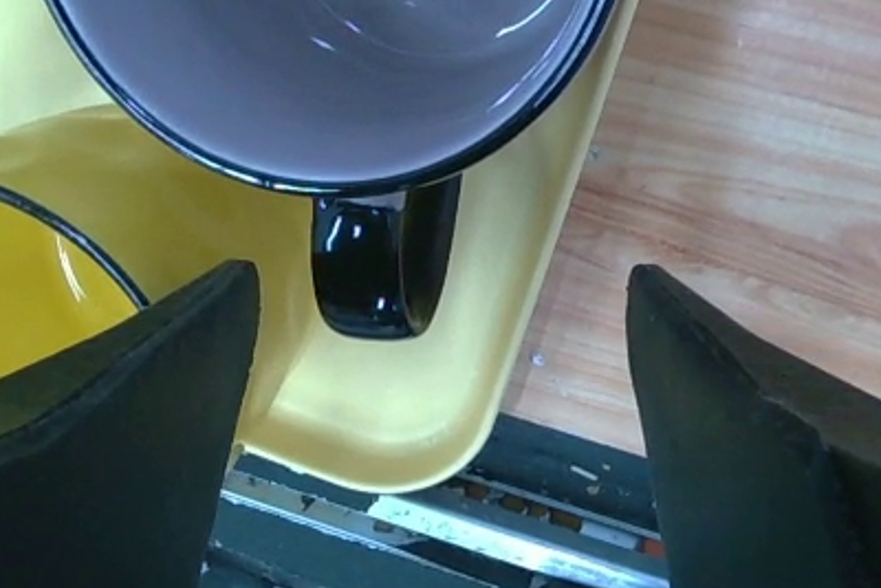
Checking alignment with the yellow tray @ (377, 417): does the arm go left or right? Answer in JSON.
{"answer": "left"}
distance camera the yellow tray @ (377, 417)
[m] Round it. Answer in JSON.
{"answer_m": 0.24}
